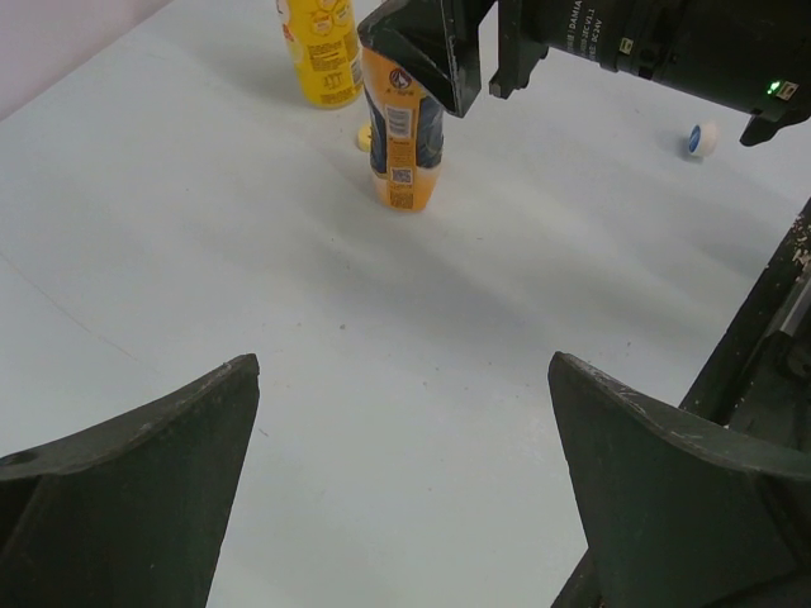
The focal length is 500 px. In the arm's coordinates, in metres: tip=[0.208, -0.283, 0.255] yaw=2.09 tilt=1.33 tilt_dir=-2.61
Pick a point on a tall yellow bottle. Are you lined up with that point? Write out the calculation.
Tall yellow bottle: pixel (317, 25)
Spot straight below the gripper: (422, 471)
Gap right in the picture ≈ -0.084 m
Gap up in the picture ≈ 0.359 m
Picture right, in the arm's axes = (cos(yaw), sin(yaw)) = (cos(2.09), sin(2.09)) = (-0.496, 0.868)
Picture up, in the arm's axes = (-sin(yaw), cos(yaw)) = (-0.868, -0.496)
Move = gap right × picture right + gap up × picture up = -0.084 × (-0.496, 0.868) + 0.359 × (-0.868, -0.496) = (-0.270, -0.251) m
Goal = tip + move = (0.208, -0.283) + (-0.270, -0.251) = (-0.062, -0.534) m
Distance to move = √((-0.270)² + (-0.251)²) = 0.369 m
Lined up (within 0.02 m)? 0.369 ≥ 0.02, so no
